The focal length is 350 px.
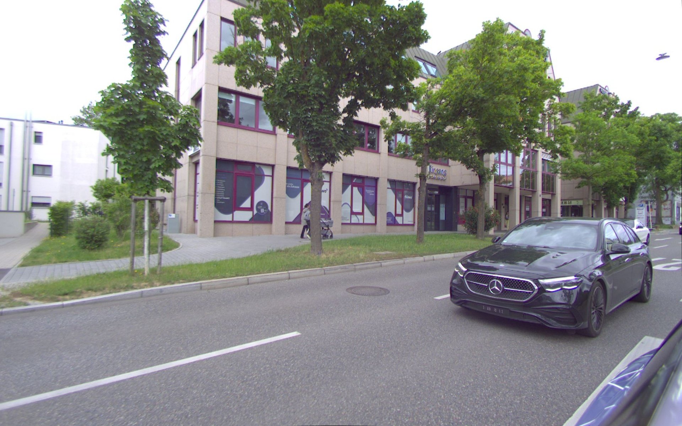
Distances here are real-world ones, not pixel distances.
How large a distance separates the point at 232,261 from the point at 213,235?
7.73m

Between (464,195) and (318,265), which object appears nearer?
(318,265)

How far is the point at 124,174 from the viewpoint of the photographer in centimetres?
749

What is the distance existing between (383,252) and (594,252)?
6448 millimetres

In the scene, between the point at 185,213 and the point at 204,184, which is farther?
the point at 185,213

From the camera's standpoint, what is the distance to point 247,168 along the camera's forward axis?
1798 cm

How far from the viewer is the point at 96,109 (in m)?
7.80

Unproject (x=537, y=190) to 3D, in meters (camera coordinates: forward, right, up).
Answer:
(29.32, 16.77, 1.48)

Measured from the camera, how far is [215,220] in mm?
16924

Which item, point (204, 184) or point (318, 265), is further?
point (204, 184)

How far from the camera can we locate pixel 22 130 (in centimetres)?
3170

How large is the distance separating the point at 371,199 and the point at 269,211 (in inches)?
283

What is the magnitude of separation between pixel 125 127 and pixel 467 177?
77.3 feet

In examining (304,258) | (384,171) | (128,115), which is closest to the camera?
(128,115)

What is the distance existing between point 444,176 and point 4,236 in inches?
1124

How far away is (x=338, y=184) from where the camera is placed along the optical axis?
68.3 ft

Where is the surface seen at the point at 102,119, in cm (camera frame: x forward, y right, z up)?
(751, -499, 184)

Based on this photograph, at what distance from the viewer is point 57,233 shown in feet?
62.1

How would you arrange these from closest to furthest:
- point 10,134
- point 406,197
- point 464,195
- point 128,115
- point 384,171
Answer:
point 128,115, point 384,171, point 406,197, point 464,195, point 10,134

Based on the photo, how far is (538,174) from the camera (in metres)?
29.2

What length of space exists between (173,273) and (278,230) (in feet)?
35.1

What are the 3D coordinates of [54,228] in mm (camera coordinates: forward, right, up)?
(18942, -15169, -1015)

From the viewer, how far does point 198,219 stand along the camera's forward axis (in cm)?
1642
